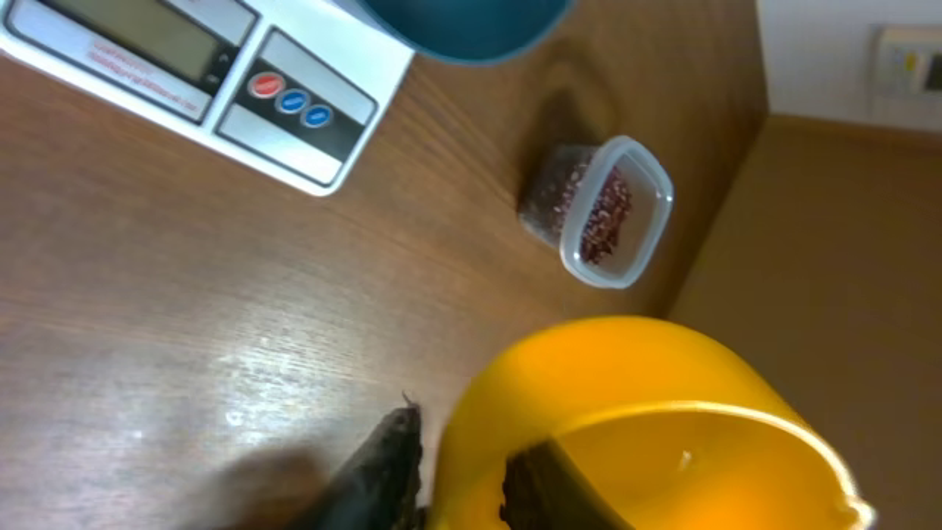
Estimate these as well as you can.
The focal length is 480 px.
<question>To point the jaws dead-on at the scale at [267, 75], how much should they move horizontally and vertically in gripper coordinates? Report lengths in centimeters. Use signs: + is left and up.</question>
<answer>[+9.5, +5.4]</answer>
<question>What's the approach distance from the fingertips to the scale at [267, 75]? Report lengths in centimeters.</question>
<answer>16.6</answer>
